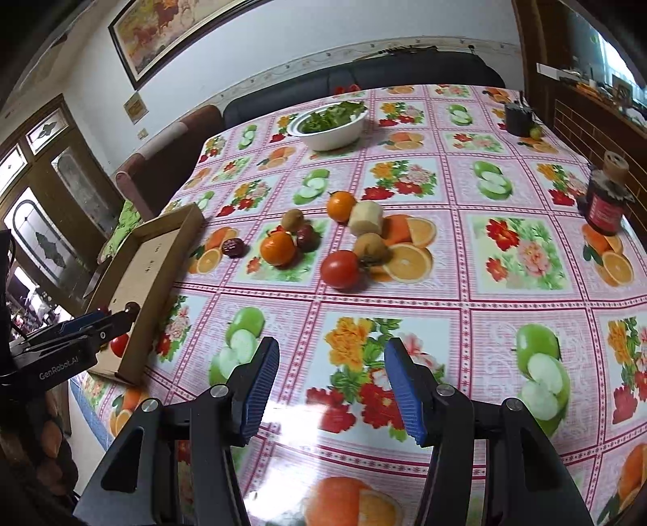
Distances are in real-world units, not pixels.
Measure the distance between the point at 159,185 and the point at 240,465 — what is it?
1582mm

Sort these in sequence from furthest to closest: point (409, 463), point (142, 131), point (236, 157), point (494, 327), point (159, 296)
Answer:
point (142, 131) → point (236, 157) → point (159, 296) → point (494, 327) → point (409, 463)

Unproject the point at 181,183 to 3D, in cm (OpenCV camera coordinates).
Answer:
(-97.3, -62.3, 132.9)

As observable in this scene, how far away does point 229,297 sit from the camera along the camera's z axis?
0.249 metres

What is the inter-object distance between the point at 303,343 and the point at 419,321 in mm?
91

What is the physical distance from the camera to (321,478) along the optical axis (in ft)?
0.396

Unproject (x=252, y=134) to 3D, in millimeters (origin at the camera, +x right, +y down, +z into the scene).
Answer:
(-193, -359, 523)

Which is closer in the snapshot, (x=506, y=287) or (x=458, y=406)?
(x=458, y=406)

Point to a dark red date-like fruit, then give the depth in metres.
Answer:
[233, 247], 0.278 metres

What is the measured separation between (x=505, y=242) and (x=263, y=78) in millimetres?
1912

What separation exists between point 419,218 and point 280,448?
242 mm

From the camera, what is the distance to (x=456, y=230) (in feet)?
0.712

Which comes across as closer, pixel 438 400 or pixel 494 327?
pixel 438 400

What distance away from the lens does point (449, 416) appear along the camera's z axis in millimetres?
62

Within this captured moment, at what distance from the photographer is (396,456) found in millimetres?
120

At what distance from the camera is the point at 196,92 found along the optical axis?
139.5 cm

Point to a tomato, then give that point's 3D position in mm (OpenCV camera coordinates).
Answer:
(341,267), at (9, -9, 197)

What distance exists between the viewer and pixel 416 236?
0.747 feet

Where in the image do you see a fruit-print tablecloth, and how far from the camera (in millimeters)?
[445,300], 179 millimeters

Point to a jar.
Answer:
(605,202)

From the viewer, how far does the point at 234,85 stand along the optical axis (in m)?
1.361
